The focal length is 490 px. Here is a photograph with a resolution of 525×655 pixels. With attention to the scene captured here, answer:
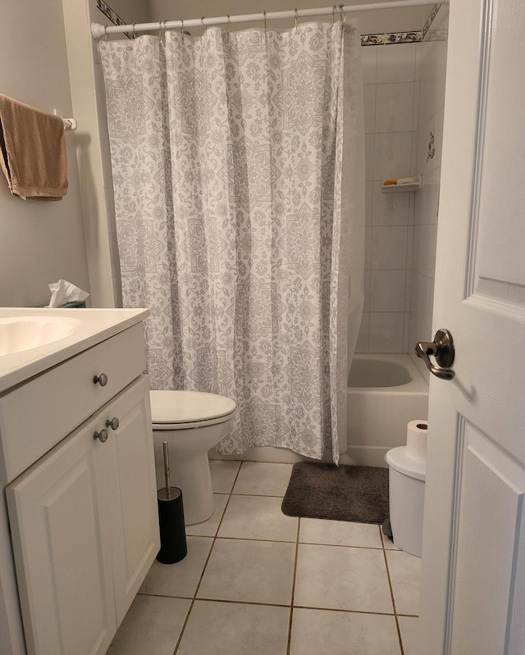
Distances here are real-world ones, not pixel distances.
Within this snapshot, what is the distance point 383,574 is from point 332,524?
0.31 metres

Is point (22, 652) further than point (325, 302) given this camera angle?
No

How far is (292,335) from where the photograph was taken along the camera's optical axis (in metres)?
2.20

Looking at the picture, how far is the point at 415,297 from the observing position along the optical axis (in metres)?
2.77

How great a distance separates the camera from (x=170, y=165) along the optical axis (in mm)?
2168

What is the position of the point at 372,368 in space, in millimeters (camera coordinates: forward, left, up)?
(2805, -631, -235)

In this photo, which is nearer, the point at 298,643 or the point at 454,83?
the point at 454,83

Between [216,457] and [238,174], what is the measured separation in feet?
4.38

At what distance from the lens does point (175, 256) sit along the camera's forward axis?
2.24 meters

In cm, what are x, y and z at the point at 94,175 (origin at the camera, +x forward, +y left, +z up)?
(219, 75, 68)

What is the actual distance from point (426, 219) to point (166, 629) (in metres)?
2.09

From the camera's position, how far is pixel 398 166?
276 centimetres

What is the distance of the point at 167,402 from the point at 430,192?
5.23ft

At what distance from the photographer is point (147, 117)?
2.09 m

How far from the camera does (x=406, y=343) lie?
113 inches

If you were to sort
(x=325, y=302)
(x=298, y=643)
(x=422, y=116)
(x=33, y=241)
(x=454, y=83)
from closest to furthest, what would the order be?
(x=454, y=83) → (x=298, y=643) → (x=33, y=241) → (x=325, y=302) → (x=422, y=116)

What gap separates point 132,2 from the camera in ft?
8.23

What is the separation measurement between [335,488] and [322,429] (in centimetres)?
26

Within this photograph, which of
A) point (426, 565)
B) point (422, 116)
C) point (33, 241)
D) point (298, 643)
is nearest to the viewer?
point (426, 565)

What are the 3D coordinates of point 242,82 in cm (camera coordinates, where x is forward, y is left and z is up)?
(203, 8, 101)

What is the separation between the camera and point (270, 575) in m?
1.60

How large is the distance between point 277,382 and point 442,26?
1.73 m
